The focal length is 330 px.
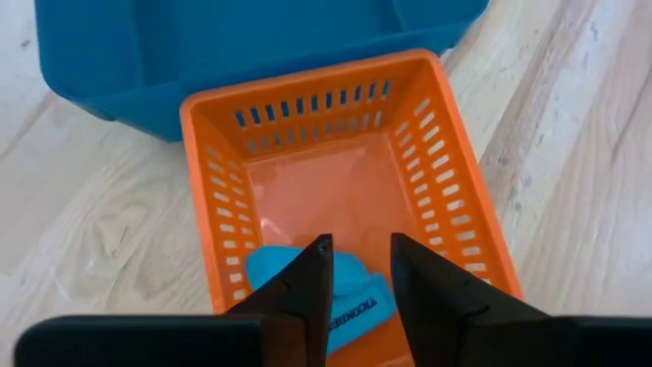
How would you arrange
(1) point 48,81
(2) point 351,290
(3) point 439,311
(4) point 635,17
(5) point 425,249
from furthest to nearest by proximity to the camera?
(4) point 635,17
(2) point 351,290
(1) point 48,81
(5) point 425,249
(3) point 439,311

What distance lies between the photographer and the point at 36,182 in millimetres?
182

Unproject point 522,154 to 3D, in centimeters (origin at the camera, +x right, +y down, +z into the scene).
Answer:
(11.7, -2.0, 19.8)

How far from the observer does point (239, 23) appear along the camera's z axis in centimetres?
20.8

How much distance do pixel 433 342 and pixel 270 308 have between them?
0.122 feet

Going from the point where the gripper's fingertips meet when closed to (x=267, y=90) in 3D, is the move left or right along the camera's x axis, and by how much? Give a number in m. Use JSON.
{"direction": "left", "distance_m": 0.035}

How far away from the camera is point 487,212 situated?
131mm

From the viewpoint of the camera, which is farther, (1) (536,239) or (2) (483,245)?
(1) (536,239)

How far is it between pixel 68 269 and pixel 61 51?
0.11 m

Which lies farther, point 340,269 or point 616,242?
point 616,242

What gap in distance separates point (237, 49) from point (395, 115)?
107 mm

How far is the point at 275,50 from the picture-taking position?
0.20 m

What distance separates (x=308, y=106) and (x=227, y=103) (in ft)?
0.12

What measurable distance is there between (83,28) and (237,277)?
0.14m

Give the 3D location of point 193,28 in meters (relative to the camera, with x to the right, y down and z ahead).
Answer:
(-0.085, -0.100, 0.205)

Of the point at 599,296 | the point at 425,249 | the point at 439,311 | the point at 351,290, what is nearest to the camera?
the point at 439,311

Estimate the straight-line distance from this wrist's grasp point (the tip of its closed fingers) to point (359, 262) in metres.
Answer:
0.07

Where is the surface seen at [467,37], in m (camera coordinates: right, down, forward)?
(0.090, -0.098, 0.213)

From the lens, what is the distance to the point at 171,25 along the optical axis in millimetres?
205

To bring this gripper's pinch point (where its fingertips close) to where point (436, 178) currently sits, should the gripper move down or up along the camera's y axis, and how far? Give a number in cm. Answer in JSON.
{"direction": "up", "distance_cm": 2.3}

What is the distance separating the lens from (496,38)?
0.703 ft

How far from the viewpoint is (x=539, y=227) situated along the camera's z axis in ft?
0.62

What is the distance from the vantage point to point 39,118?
19.0cm

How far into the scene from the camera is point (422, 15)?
192 mm

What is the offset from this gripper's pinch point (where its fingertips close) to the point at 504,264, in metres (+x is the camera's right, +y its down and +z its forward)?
(0.058, 0.011, 0.018)
